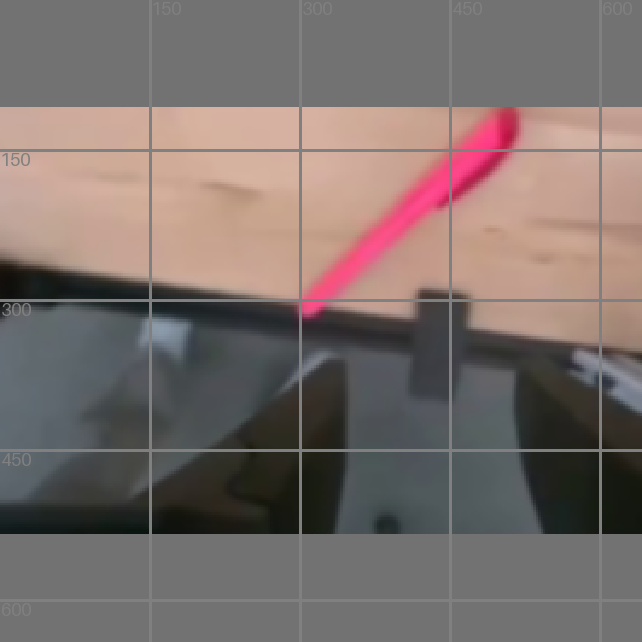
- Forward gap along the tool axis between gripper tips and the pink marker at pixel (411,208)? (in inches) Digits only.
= 6.5
